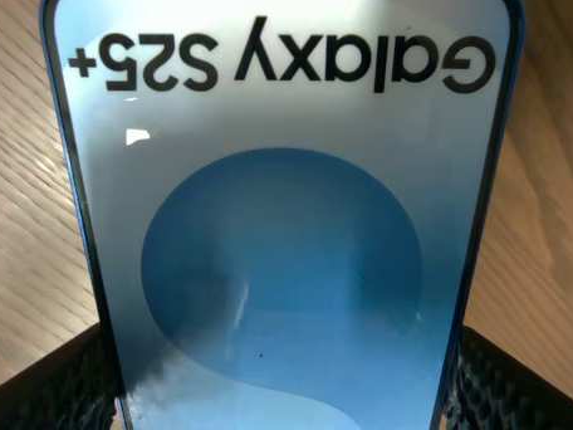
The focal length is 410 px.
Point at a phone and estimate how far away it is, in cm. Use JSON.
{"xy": [282, 108], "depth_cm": 6.8}
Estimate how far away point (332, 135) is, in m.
0.070
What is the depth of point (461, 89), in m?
0.067
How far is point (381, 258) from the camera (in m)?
0.079
